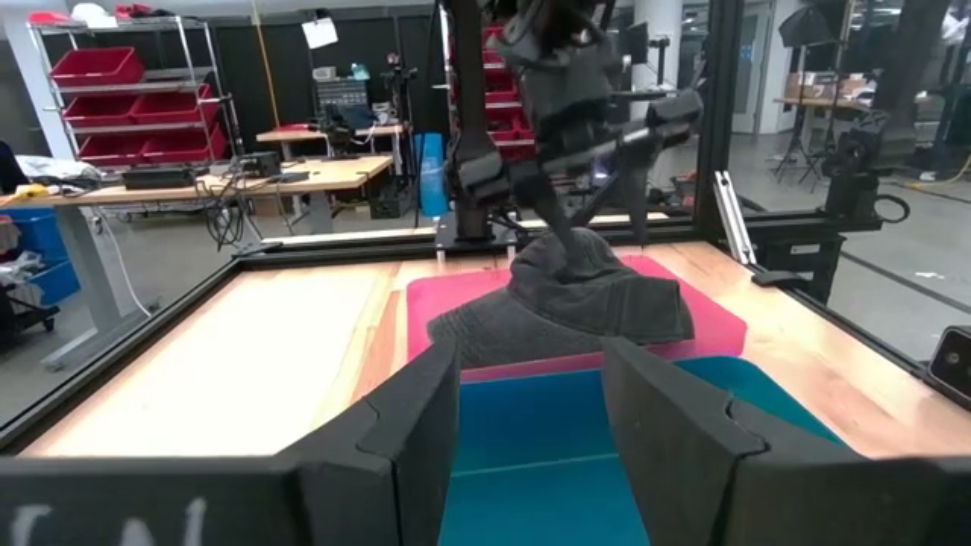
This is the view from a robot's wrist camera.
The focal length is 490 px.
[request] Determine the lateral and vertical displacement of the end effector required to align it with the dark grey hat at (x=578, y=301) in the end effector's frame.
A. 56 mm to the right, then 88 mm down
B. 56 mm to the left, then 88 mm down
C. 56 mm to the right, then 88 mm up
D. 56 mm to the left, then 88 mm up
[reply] A.
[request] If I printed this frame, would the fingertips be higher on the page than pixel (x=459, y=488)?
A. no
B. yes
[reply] B.
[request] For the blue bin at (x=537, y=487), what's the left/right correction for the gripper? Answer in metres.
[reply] 0.020 m to the right
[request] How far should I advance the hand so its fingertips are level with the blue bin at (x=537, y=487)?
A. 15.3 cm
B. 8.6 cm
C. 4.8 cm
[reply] A.
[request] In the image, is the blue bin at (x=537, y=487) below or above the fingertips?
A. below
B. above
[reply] A.
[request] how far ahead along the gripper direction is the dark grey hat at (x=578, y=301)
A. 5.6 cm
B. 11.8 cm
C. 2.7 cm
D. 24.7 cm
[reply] D.
